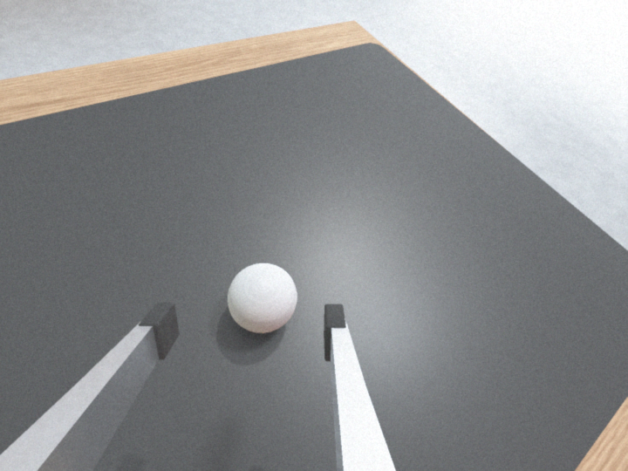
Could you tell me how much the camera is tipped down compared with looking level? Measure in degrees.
57

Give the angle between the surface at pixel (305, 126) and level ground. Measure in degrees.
0

